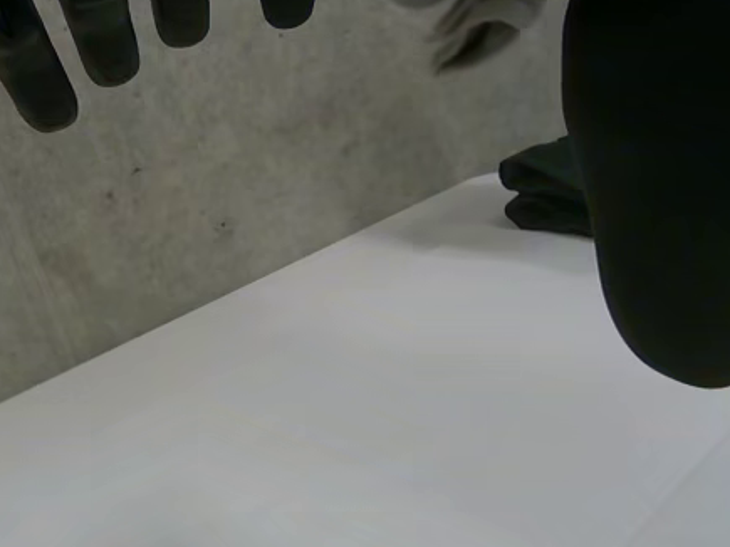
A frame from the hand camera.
**Question:** How much distance separates the camera from point (262, 225)? Reply in plain English.
**Answer:** About 78.6 centimetres.

**Question:** How far off is point (32, 520) from whoever took this picture? Reply in plain English.
**Answer:** 40.0 centimetres.

**Question:** So how far away from us is point (281, 353) in this picture? Reply in plain English.
**Answer:** Its depth is about 55.5 centimetres.

**Question:** which one is more distant point (328, 56) or point (378, 376)
Reply in plain English.
**Answer:** It's point (328, 56).

**Question:** What is the distance between the camera and point (282, 460)? Reply in plain English.
**Answer:** 40.0 centimetres, roughly.

**Question:** Point (319, 239) is how far from the camera? Reply in plain English.
**Answer:** The depth is 84.0 centimetres.

**Question:** Could you work out the distance between point (262, 225) and point (319, 239)? Reply in plain English.
**Answer:** Close to 8.6 centimetres.

